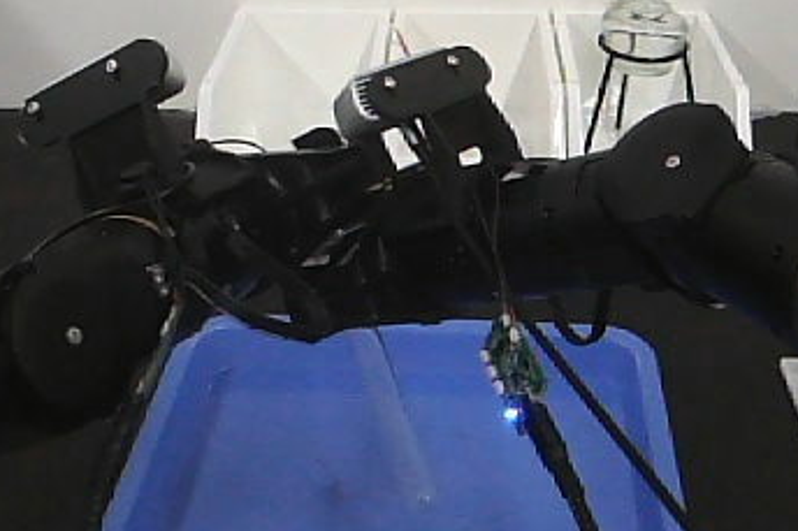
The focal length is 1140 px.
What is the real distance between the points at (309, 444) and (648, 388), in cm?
22.6
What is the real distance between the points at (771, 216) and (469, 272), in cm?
15.4
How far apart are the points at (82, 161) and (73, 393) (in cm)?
14.5
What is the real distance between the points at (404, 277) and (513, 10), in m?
0.65
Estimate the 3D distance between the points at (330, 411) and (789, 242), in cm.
47.6
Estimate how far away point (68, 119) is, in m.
0.48
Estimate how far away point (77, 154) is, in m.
0.48
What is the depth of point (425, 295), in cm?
51.6
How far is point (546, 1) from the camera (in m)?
1.13
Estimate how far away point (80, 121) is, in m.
0.48
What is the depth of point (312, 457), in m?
0.74
